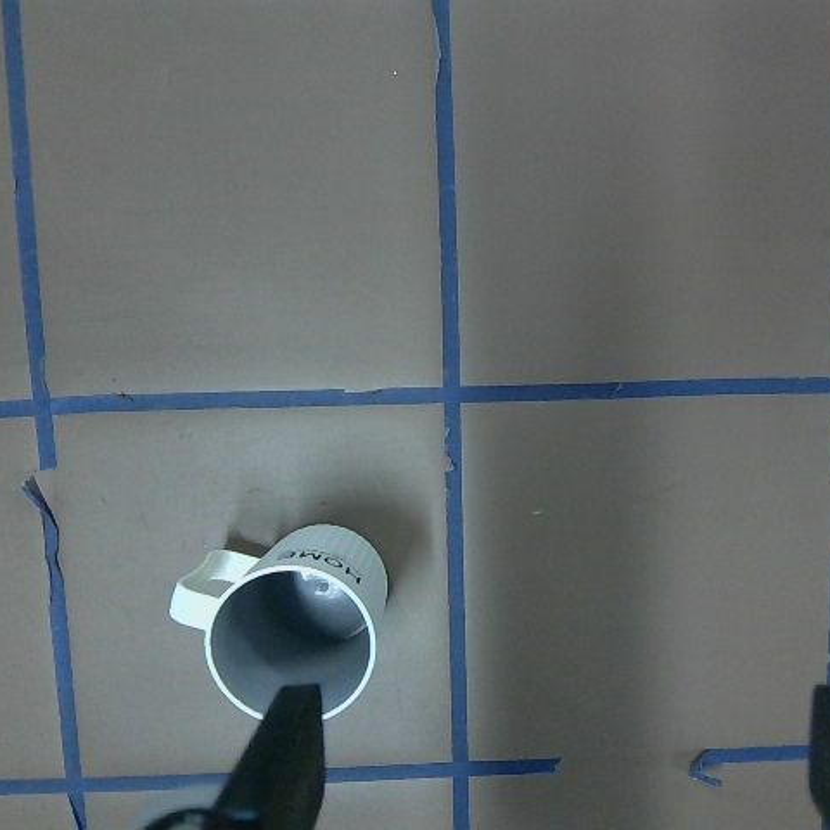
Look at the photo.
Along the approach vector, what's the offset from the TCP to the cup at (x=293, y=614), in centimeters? 32.3 cm
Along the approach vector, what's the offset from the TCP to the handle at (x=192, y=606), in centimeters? 24.7 cm
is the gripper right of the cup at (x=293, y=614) yes
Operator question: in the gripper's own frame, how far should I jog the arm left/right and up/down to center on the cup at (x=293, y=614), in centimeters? 14.2 cm left; 10.1 cm down
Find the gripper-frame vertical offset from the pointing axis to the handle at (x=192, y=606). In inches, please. 2.7 in down
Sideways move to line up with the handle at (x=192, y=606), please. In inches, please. 6.8 in left
